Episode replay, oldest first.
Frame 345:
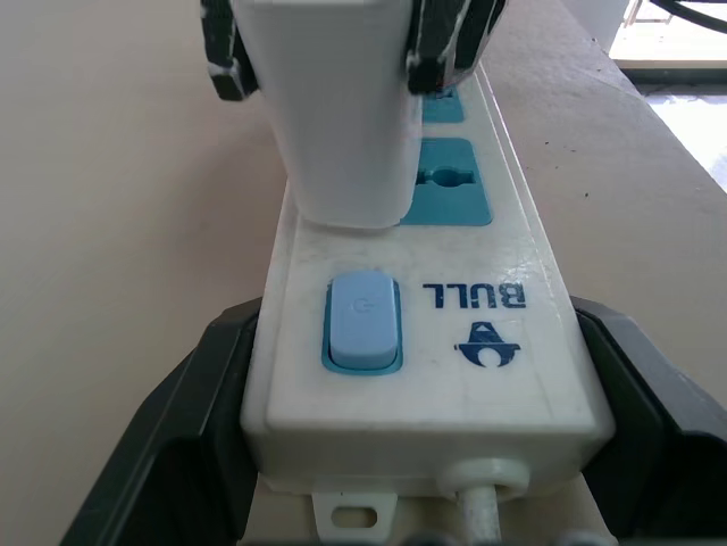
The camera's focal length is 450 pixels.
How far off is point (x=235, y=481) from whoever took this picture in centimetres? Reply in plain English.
It's 6.8 cm away.
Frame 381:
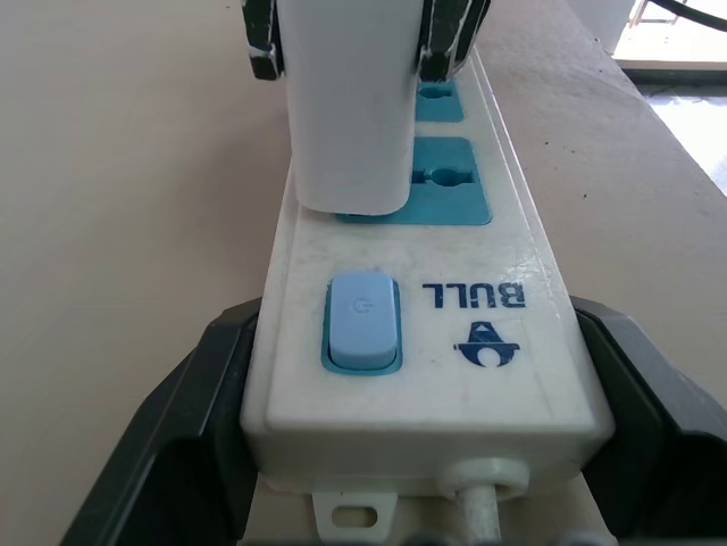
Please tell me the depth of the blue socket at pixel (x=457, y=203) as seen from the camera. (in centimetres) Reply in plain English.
Close to 9.7 cm.
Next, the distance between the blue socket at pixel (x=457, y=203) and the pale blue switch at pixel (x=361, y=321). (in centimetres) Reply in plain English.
Approximately 3.8 cm.
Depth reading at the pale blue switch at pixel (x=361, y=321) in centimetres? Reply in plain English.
Depth: 7.4 cm.
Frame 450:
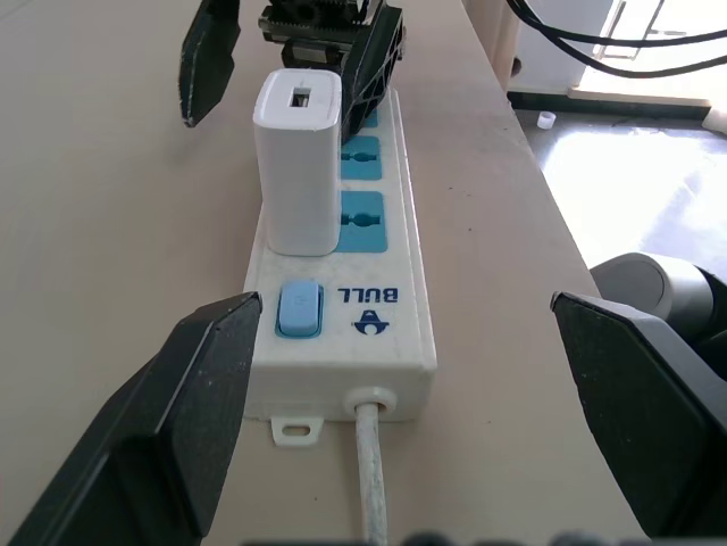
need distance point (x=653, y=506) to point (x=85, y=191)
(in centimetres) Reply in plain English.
It comes to 24.2 cm.
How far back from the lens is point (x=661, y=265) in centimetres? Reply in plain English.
Roughly 35.1 cm from the viewpoint.
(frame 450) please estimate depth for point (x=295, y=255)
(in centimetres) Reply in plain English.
14.6 cm from the camera.
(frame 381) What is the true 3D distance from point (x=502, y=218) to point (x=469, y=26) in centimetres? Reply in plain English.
It's about 4.0 cm.
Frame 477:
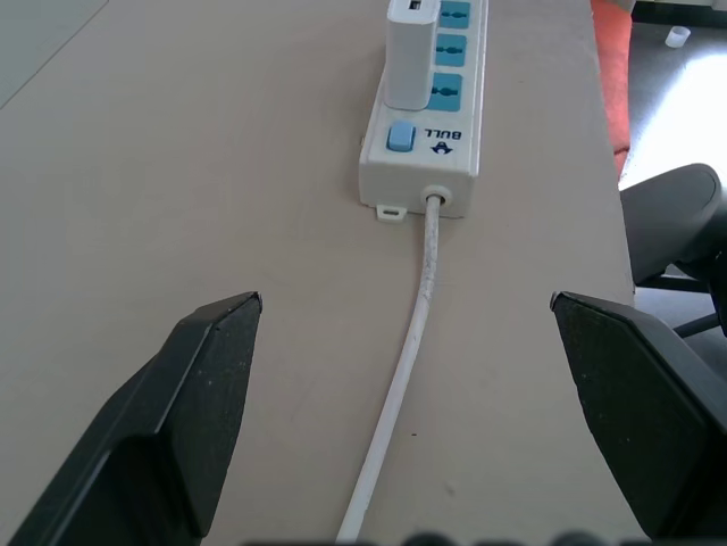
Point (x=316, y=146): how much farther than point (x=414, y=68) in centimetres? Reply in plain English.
Looks like 5.5 cm.
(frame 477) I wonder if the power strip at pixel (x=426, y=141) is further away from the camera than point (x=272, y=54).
nope
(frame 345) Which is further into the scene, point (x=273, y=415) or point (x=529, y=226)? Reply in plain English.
I'd go with point (x=529, y=226).
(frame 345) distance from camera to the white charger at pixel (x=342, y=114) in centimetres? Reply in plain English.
6.6 cm, roughly.
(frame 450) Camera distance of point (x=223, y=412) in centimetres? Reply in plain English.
It's 7.8 cm away.
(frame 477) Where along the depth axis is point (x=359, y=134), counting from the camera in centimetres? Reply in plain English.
Approximately 27.4 cm.
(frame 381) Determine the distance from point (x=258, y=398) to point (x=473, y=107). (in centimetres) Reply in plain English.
Around 9.9 cm.
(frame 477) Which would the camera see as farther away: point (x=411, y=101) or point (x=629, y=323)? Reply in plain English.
Probably point (x=411, y=101).
